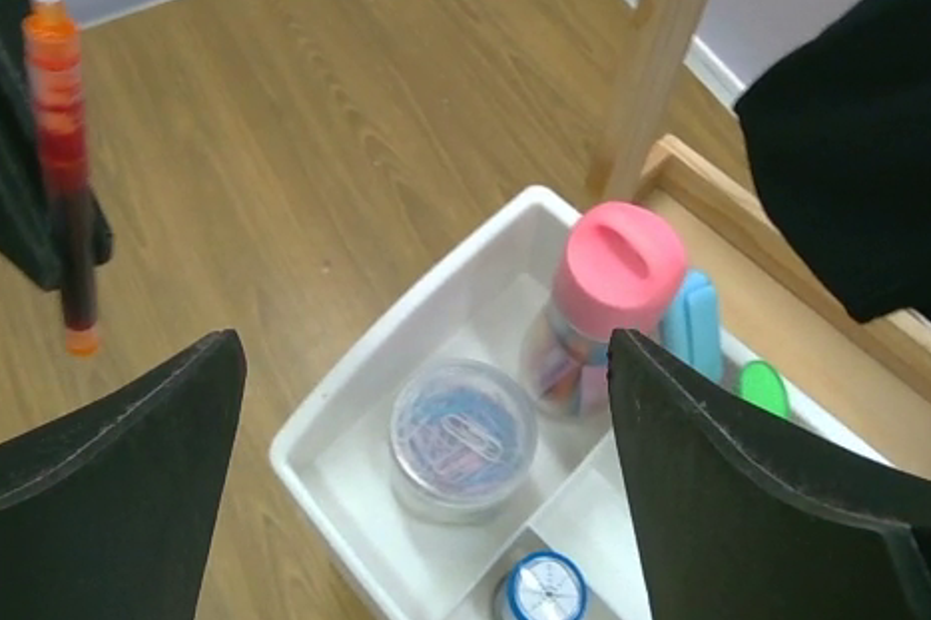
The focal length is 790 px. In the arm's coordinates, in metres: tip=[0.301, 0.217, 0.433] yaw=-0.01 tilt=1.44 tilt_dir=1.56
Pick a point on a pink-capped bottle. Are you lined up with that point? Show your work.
Pink-capped bottle: pixel (619, 276)
Spot straight below the gripper: (425, 563)
Offset right in the image ≈ 0.065 m
Offset up in the image ≈ 0.069 m
Image right, in the arm's axes = (cos(yaw), sin(yaw)) = (cos(-0.01), sin(-0.01)) = (1.000, -0.010)
Image up, in the arm's axes = (-sin(yaw), cos(yaw)) = (0.010, 1.000)
Move = offset right · image right + offset up · image up = 0.065 · (1.000, -0.010) + 0.069 · (0.010, 1.000) = (0.066, 0.068) m
Goal = tip + move = (0.301, 0.217) + (0.066, 0.068) = (0.367, 0.285) m
Distance to move = √(0.066² + 0.068²) = 0.095 m
Lined up (within 0.02 m)? 0.095 ≥ 0.02, so no
